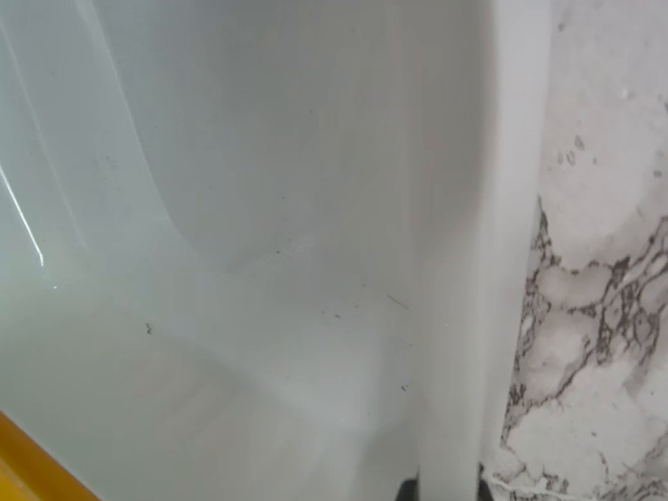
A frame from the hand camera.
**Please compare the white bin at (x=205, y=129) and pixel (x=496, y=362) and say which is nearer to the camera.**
pixel (x=496, y=362)

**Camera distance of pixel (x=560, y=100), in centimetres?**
about 12.1 cm

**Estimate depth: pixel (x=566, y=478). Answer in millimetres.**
about 154 mm

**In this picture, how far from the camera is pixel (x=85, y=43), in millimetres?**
about 238 mm

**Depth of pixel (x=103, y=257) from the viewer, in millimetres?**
about 292 mm

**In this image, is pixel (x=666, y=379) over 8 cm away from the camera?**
yes

